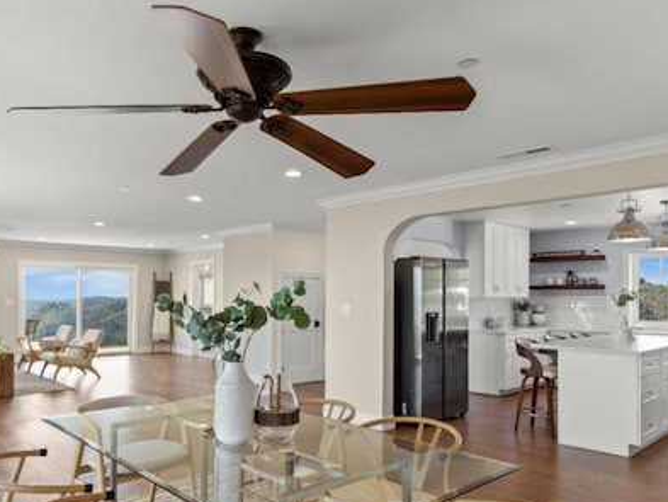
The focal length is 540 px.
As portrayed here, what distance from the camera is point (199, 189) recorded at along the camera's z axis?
5093 millimetres

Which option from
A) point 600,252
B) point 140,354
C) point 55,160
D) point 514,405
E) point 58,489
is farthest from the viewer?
point 140,354

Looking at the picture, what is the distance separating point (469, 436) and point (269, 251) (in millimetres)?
3869

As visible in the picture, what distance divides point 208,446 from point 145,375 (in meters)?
6.66

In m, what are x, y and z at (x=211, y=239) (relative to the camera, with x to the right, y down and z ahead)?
(-2.18, -0.19, 9.38)

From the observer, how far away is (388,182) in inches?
190

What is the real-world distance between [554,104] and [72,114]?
256 cm

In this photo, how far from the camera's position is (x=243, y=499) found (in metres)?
1.76

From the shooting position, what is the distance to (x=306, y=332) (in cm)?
832

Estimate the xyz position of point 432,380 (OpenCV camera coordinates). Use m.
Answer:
(1.01, 1.36, 5.69)

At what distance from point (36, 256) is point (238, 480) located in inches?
391

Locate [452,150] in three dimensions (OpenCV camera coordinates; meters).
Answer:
(0.79, -0.67, 3.83)

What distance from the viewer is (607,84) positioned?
8.95 ft

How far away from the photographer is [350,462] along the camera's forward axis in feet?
7.10

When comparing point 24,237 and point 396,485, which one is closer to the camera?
point 396,485

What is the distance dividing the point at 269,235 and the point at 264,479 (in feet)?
19.8

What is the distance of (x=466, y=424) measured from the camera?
564 centimetres

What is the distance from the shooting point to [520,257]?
8.17 metres

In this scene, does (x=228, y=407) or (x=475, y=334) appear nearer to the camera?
(x=228, y=407)

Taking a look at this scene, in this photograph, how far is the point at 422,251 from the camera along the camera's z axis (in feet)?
24.5

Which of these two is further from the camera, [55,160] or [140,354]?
[140,354]

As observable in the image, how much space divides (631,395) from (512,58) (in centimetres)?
342

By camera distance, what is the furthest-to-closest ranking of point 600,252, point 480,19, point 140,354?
point 140,354 → point 600,252 → point 480,19
